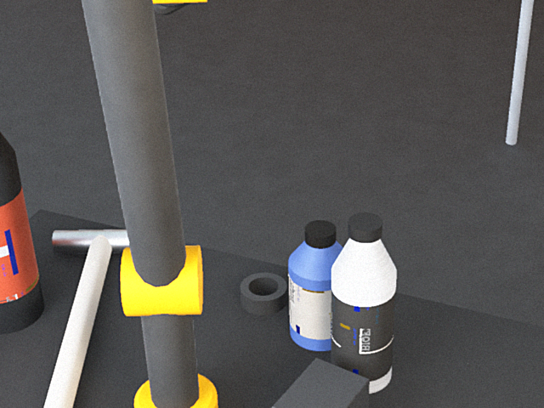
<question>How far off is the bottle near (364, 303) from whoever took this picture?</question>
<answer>about 0.877 m</answer>
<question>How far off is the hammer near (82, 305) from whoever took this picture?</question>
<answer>about 1.019 m</answer>
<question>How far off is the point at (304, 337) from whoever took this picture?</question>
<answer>about 0.985 m</answer>
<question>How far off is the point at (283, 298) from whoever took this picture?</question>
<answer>about 1.040 m</answer>
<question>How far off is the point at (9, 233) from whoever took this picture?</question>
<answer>about 0.969 m</answer>
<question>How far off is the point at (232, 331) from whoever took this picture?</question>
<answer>about 1.017 m</answer>
